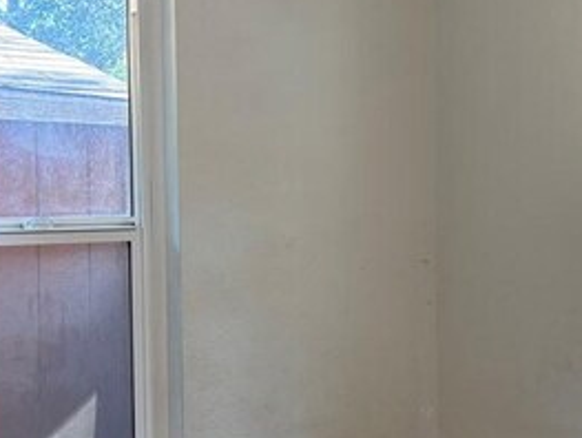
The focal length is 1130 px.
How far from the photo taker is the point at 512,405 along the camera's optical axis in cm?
345

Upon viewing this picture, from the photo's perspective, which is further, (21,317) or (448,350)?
(448,350)

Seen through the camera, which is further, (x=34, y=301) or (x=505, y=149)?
(x=505, y=149)

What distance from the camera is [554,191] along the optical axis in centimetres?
330

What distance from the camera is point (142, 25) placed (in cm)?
309

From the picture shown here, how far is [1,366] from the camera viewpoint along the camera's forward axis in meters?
2.87

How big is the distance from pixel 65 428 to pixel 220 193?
0.74m

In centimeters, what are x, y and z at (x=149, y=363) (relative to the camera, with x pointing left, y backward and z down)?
(38, -313, 39)

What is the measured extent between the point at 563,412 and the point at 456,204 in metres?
0.75

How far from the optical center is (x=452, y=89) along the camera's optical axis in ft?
11.9

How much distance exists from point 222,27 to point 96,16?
1.13 feet

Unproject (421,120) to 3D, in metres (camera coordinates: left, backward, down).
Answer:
(-0.42, -3.65, -0.32)

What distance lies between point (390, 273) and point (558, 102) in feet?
2.48

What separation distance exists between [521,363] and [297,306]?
0.71m

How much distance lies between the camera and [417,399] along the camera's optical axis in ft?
12.0

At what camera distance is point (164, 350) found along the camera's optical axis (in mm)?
3136

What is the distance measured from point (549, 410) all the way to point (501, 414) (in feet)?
0.65

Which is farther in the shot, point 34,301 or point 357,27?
point 357,27

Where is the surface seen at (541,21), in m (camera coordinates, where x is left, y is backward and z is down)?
(-0.75, -3.33, -0.59)

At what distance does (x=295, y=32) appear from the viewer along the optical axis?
3329mm

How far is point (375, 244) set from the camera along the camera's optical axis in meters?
3.54
